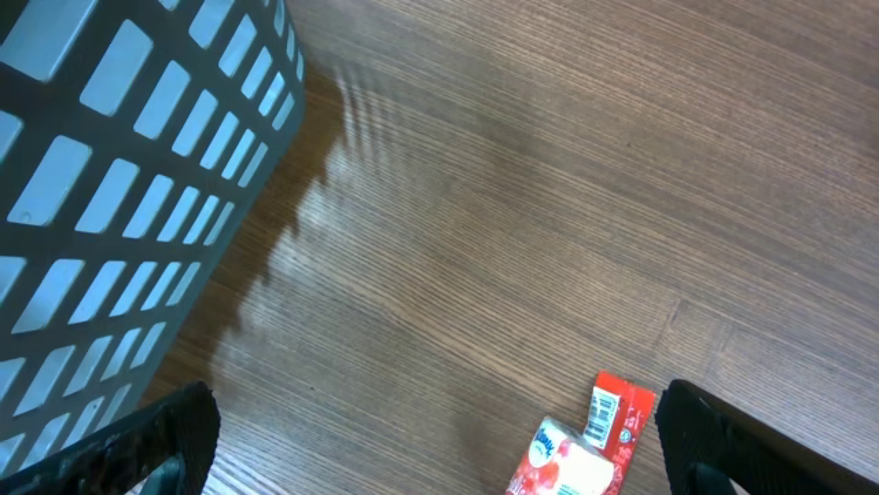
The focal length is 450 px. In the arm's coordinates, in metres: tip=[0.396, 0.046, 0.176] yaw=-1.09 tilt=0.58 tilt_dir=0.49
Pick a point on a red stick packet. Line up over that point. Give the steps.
Red stick packet: pixel (621, 407)
Going straight down, the gripper lands at: (441, 340)
Gap right in the image ≈ 0.109 m
Gap up in the image ≈ -0.040 m
Image right, in the arm's axes = (cos(yaw), sin(yaw)) = (cos(-1.09), sin(-1.09)) = (0.462, -0.887)
Image up, in the arm's axes = (-sin(yaw), cos(yaw)) = (0.887, 0.462)
Move = gap right · image right + gap up · image up = 0.109 · (0.462, -0.887) + (-0.040) · (0.887, 0.462) = (0.015, -0.115) m
Goal = tip + move = (0.396, 0.046) + (0.015, -0.115) = (0.411, -0.069) m
Length of the move = √(0.015² + (-0.115)²) = 0.116 m
Lined up already (within 0.02 m)? 0.116 ≥ 0.02, so no
